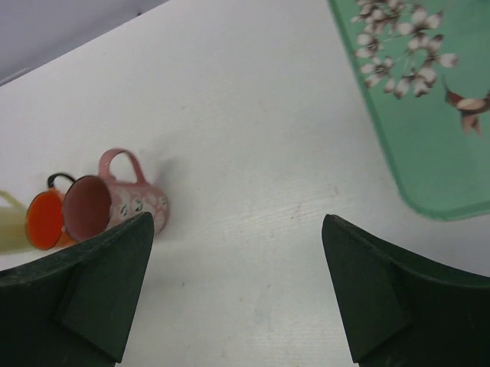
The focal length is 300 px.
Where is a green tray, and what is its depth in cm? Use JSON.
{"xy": [419, 53], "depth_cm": 35.6}
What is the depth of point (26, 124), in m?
0.631
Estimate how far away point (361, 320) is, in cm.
10.1
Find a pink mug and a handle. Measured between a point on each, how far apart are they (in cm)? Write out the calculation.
Pink mug: at (99, 202), depth ≈ 42.8 cm
Handle: at (104, 172), depth ≈ 38.1 cm
Offset across the image ≈ 5.0 cm
Depth offset = 42.8 - 38.1 = 4.7 cm
Straight-line distance = sqrt(offset across the image^2 + depth offset^2) = sqrt(5.0^2 + 4.7^2) = 6.9 cm
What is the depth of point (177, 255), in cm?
45.2
